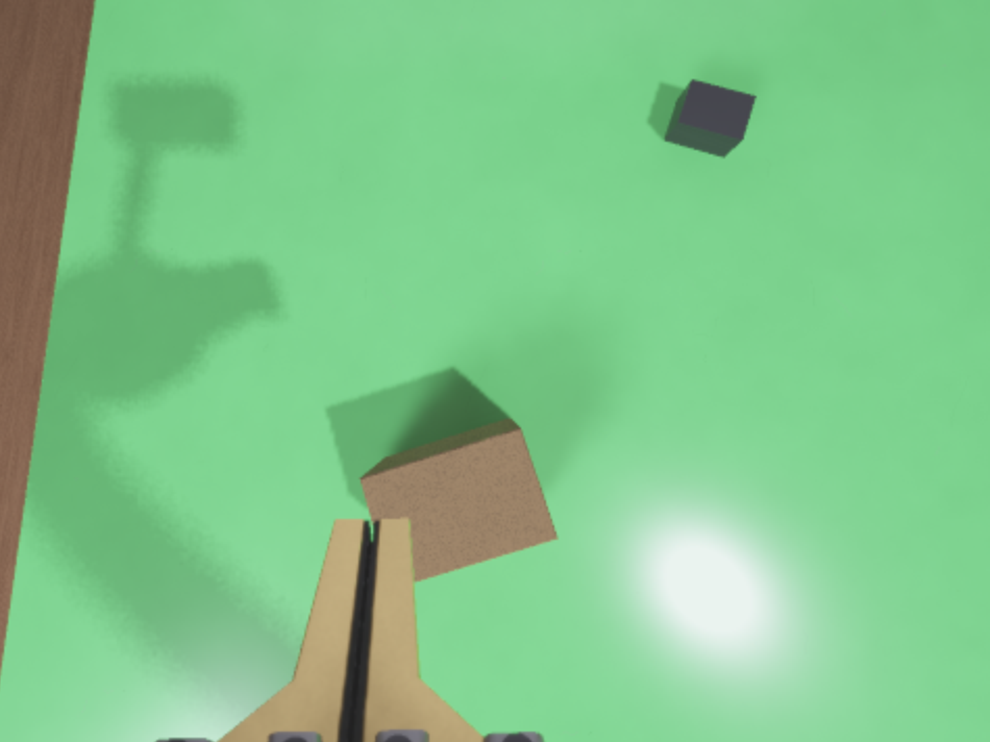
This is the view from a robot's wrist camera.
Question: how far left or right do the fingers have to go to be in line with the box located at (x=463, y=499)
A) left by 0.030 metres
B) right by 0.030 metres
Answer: B)

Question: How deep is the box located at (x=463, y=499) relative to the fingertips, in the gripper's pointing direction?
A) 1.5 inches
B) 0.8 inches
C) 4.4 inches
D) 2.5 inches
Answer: C)

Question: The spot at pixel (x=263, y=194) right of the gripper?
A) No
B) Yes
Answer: A)

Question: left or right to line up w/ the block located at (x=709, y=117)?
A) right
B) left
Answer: A)

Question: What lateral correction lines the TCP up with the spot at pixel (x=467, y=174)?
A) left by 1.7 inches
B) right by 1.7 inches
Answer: B)

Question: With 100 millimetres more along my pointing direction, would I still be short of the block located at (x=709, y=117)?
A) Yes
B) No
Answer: A)

